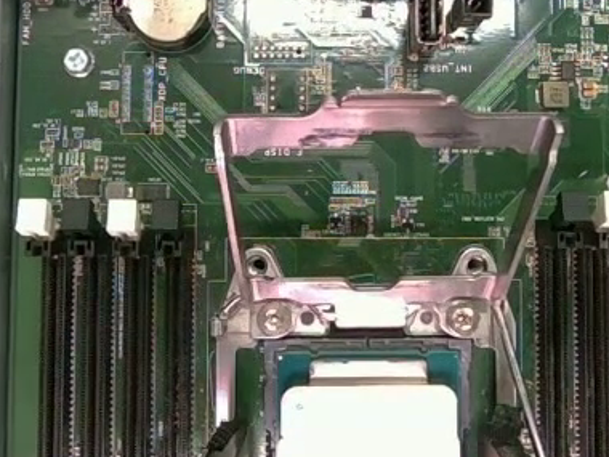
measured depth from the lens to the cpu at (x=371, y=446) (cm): 15.3
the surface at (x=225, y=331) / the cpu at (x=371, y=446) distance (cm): 4.5
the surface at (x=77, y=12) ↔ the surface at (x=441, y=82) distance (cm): 9.7
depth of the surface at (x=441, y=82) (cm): 16.3
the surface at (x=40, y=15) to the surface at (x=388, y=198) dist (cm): 10.3
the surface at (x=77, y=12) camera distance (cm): 16.4
